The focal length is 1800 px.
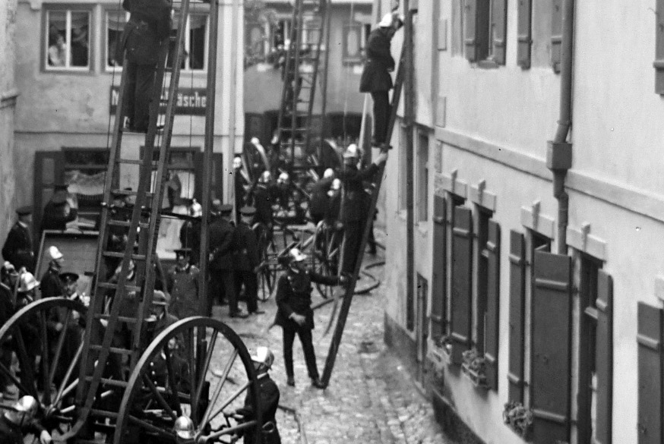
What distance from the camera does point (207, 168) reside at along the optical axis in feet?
53.9

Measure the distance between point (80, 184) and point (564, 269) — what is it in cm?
1737

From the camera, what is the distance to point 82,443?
50.0 feet

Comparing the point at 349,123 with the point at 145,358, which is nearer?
the point at 145,358

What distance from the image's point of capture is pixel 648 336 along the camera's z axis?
13.4m

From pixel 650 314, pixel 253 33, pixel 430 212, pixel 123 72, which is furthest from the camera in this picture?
pixel 253 33

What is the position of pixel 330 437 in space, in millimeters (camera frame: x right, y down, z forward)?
(-19, 2457, 20742)

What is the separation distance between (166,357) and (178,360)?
3.48 ft

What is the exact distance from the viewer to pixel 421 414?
22.4 meters

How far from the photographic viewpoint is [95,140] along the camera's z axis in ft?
107

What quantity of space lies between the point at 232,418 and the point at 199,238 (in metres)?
5.62

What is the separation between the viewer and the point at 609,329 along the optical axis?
14686 mm

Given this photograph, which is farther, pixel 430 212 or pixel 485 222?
pixel 430 212

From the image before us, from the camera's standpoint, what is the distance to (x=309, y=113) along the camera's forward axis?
34300mm

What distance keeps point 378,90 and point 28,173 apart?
33.3ft

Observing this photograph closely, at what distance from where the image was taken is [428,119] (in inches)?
918

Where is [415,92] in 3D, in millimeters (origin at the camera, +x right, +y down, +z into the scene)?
(1123, -1732, 24244)

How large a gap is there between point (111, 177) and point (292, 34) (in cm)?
1896

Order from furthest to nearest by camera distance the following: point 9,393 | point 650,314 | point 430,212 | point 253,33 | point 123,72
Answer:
point 253,33 > point 430,212 > point 9,393 > point 123,72 > point 650,314

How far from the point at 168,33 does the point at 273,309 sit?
533 inches

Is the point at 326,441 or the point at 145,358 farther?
the point at 326,441

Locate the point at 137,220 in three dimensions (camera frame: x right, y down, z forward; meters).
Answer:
(-1.74, -0.01, 16.16)

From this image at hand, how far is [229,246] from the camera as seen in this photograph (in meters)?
27.4
